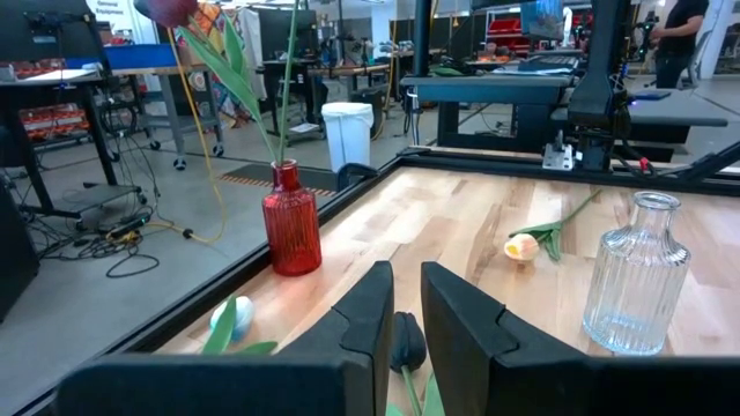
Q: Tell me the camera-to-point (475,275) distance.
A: Around 41.7 centimeters.
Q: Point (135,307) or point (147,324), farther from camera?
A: Point (135,307), by depth.
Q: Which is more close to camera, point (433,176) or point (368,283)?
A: The closer one is point (368,283).
